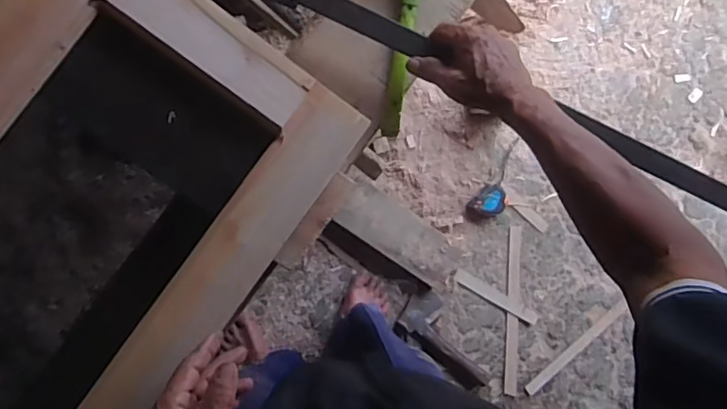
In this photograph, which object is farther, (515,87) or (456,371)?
(456,371)

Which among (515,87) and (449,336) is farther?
(449,336)

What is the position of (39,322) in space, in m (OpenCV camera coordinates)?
(-0.618, 0.225, 1.122)

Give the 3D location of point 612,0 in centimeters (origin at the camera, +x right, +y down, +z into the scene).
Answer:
(62.5, -51.1, 139.3)

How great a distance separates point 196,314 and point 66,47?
29.0cm

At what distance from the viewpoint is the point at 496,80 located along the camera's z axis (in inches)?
22.25

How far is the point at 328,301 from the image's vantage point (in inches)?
53.74

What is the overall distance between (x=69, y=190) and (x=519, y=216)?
3.295ft

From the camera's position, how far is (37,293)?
1130 mm

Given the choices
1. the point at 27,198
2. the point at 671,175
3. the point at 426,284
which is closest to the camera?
the point at 671,175

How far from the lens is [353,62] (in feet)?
2.181

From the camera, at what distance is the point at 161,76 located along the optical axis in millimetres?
580

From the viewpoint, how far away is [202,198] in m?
0.600

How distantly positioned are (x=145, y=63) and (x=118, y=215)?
70.6 centimetres

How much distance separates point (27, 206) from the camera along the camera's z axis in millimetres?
1146

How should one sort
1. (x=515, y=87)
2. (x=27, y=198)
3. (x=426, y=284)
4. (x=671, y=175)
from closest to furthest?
(x=515, y=87), (x=671, y=175), (x=27, y=198), (x=426, y=284)

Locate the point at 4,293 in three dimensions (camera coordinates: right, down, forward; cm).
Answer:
(-67.2, 16.6, 110.3)

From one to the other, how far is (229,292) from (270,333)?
2.611ft

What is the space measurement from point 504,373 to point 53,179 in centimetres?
109.6

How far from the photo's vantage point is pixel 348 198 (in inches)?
50.90

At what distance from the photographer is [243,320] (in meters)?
1.309

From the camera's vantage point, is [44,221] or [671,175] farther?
[44,221]

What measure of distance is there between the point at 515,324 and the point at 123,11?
114.3cm
